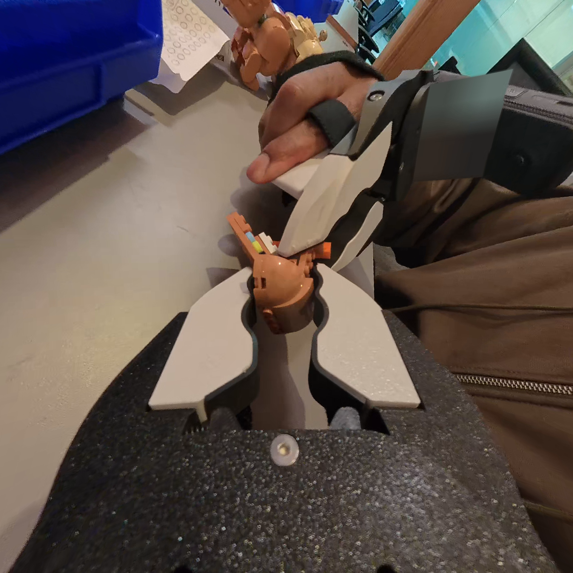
Q1. How far are the spot at pixel (43,378) and the spot at pixel (432,60) from each other?
[a] 461.8 centimetres
[b] 736.0 centimetres
[c] 1869.1 centimetres
[d] 1172.9 centimetres
A1. [a] 461.8 centimetres

Q2. Work out whether the spot at pixel (494,471) or the spot at pixel (279,409) is the more distant one.
[a] the spot at pixel (494,471)
[b] the spot at pixel (279,409)
A2. [b] the spot at pixel (279,409)

Q3. The spot at pixel (150,151) — depth?
[a] 18.3 centimetres
[b] 10.1 centimetres
[c] 33.1 centimetres
A3. [a] 18.3 centimetres

Q4. What's the depth of the spot at pixel (43,378) in this frame?
[a] 6.9 centimetres
[b] 10.2 centimetres
A4. [b] 10.2 centimetres

Q5. Tell me the distance from the camera to the spot at pixel (432,60).
[a] 560.6 centimetres
[b] 307.7 centimetres
A5. [b] 307.7 centimetres

Q6. What's the depth of the spot at pixel (37,325) in this frame?
[a] 15.8 centimetres
[b] 10.8 centimetres
A6. [b] 10.8 centimetres

Q7. How far are the spot at pixel (279,409) and the spot at pixel (150,151) from each other?
[a] 20.8 centimetres
[b] 31.8 centimetres
A7. [a] 20.8 centimetres

